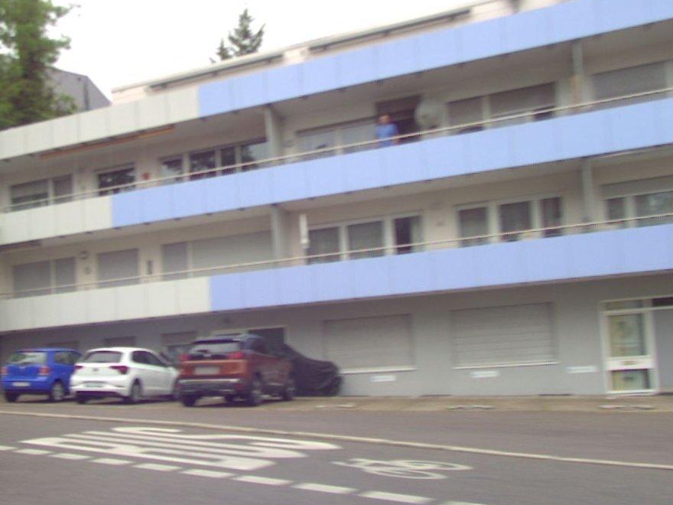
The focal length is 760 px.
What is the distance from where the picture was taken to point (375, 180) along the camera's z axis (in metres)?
20.8

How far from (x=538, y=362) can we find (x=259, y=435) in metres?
12.0

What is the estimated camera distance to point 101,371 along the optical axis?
17925 mm

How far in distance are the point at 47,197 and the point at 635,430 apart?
66.9ft

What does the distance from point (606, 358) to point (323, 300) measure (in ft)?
23.0

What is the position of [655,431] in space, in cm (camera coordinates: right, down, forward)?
(406, 231, 1091)

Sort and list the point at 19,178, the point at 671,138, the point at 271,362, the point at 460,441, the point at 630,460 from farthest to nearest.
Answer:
the point at 19,178 → the point at 671,138 → the point at 271,362 → the point at 460,441 → the point at 630,460

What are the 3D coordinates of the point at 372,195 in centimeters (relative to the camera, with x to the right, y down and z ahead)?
(90, -150, 2199)

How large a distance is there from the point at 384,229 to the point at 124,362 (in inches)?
326

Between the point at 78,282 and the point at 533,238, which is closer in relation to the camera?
the point at 533,238

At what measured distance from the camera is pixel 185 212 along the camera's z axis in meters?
21.9

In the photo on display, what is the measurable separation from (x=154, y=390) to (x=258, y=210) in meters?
6.05

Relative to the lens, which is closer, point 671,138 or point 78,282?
point 671,138

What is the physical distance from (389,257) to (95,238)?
9.67m

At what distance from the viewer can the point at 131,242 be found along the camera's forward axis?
23.9 meters

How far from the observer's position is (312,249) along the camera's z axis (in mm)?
22931

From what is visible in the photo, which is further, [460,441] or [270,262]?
[270,262]

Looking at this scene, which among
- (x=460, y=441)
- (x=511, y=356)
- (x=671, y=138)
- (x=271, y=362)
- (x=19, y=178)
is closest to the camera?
(x=460, y=441)

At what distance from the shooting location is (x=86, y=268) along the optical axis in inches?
953

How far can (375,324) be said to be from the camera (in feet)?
72.2

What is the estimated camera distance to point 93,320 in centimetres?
2221

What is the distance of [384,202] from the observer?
2226cm

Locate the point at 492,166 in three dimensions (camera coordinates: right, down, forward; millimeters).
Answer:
(3675, -1995, 20187)
